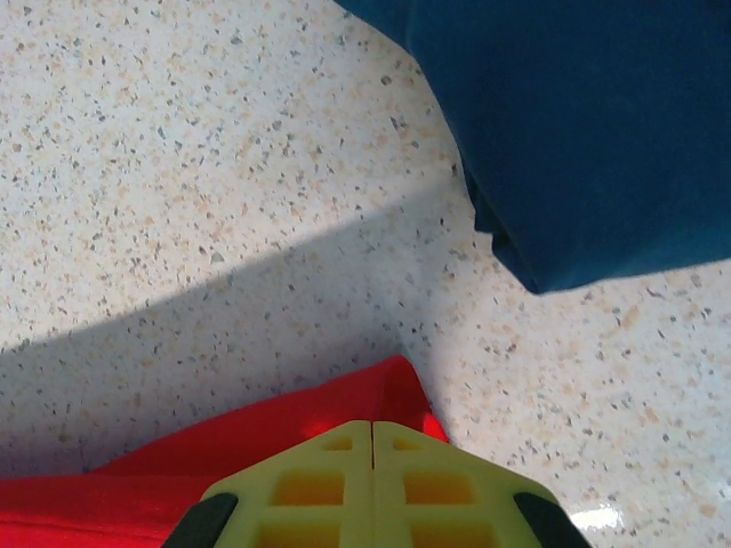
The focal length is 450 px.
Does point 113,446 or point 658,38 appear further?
point 113,446

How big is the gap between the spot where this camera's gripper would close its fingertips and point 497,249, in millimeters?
72

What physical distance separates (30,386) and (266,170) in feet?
0.473

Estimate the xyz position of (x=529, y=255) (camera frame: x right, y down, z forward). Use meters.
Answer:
(0.044, -0.006, 0.122)

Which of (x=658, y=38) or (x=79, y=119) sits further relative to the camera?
(x=79, y=119)

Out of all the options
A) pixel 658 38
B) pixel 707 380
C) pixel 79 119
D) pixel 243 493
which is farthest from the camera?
pixel 79 119

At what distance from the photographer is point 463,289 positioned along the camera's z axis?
6.10 inches

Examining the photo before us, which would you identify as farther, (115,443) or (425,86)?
(115,443)

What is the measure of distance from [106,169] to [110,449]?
11.7 centimetres

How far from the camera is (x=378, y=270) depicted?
16.0cm

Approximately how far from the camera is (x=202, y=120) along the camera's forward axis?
0.168m

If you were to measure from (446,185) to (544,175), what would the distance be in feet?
0.137

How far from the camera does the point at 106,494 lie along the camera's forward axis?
5.30 inches

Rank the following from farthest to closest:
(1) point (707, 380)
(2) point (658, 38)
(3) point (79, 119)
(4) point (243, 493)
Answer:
(3) point (79, 119) → (1) point (707, 380) → (2) point (658, 38) → (4) point (243, 493)

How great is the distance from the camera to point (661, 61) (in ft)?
0.342

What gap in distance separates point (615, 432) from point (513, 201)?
0.090m

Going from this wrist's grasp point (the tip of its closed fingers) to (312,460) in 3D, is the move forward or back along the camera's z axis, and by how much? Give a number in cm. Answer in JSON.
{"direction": "back", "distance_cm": 2.0}

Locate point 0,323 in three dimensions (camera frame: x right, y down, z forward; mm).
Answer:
(-161, 20, 194)

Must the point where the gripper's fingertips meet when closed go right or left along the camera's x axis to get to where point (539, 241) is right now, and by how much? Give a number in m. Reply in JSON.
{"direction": "right", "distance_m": 0.045}

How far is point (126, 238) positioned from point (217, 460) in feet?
0.310

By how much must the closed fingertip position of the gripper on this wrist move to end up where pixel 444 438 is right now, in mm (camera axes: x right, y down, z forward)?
(26, 22, 64)

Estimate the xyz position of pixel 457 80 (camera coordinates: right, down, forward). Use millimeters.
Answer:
(24, -52, 117)

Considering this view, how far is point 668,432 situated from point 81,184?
0.236 m

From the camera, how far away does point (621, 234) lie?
117mm

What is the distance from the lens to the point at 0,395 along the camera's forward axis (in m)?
0.198

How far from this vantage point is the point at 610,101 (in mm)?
108

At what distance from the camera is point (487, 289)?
0.153 meters
